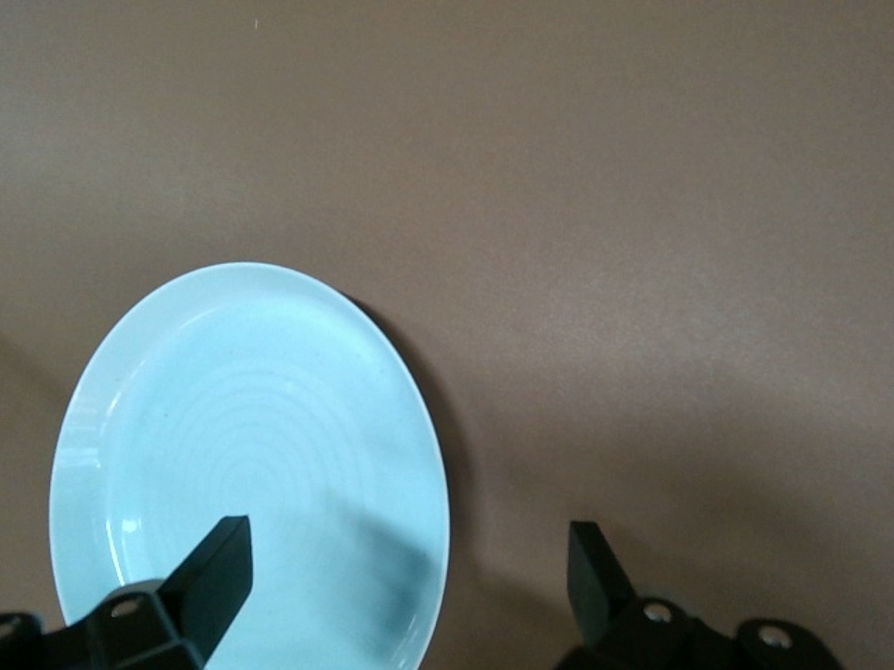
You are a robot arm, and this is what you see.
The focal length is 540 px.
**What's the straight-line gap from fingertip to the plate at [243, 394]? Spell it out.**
four inches

